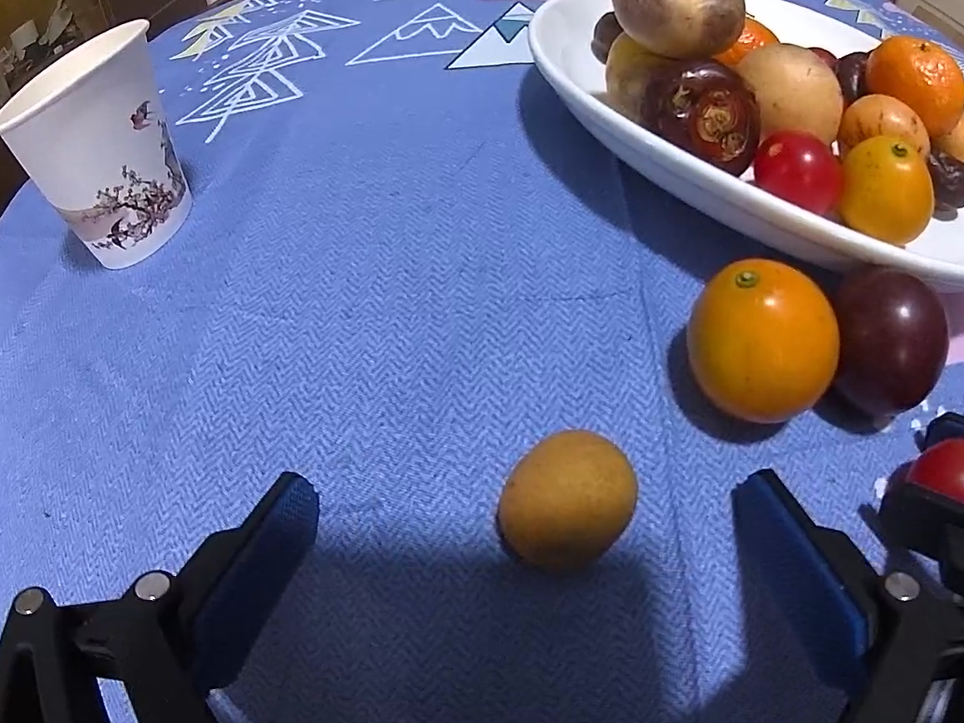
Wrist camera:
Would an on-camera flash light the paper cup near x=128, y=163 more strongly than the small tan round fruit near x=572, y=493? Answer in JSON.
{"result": "no"}
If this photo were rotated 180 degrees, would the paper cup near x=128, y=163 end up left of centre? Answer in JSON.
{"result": "no"}
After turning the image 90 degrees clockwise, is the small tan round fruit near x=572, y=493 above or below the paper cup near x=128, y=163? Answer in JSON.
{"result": "below"}
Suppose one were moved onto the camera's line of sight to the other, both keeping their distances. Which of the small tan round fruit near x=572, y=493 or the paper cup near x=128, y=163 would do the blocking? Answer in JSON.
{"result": "the small tan round fruit"}
